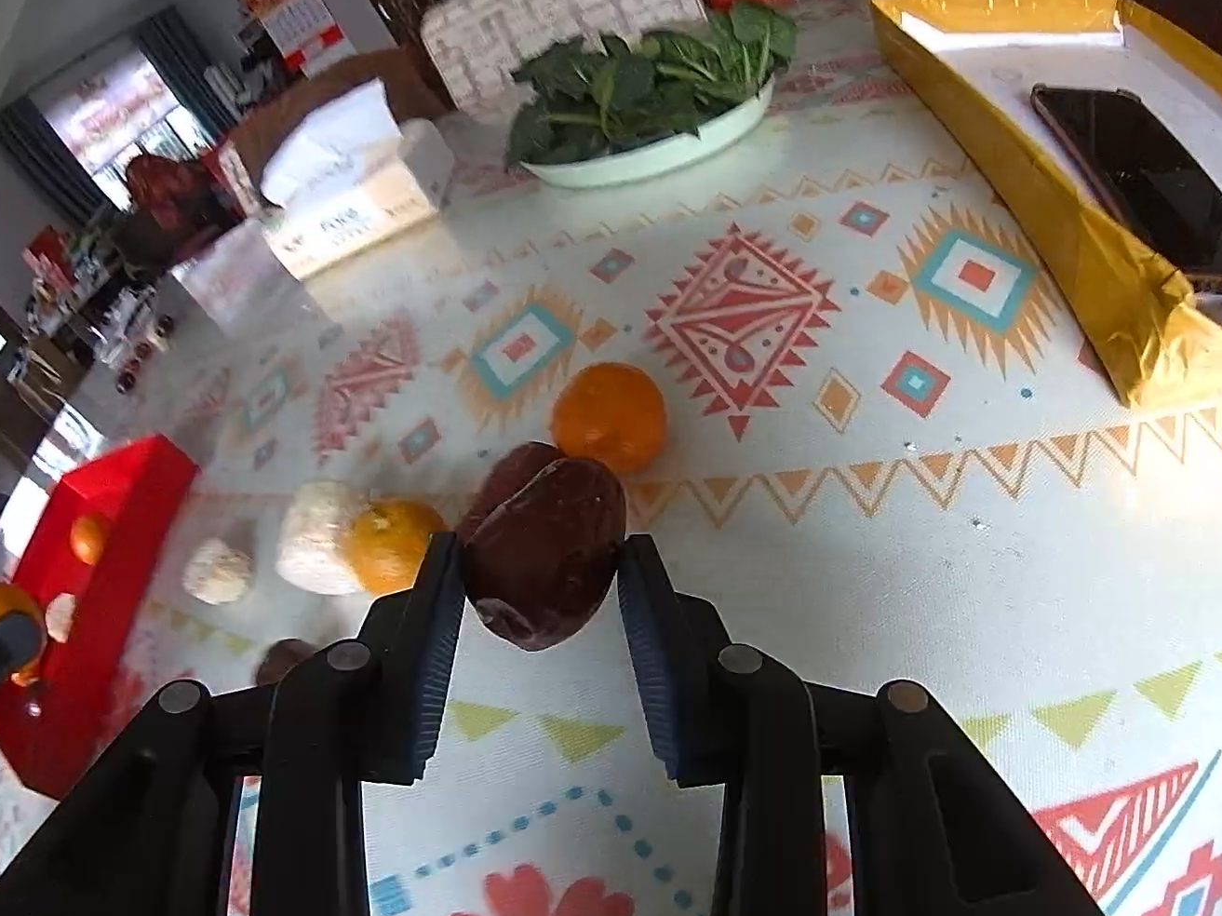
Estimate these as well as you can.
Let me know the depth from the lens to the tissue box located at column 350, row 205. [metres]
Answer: It's about 0.378 m away.
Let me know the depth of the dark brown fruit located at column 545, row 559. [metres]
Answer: It's about 0.111 m away.
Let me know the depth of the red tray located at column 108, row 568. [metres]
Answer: It's about 0.240 m away.
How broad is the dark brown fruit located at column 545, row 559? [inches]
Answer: Best guess: 1.2 in.
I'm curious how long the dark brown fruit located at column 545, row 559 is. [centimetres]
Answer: Maybe 4.4 cm.
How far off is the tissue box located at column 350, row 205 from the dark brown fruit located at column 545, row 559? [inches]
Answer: ~13.6 in
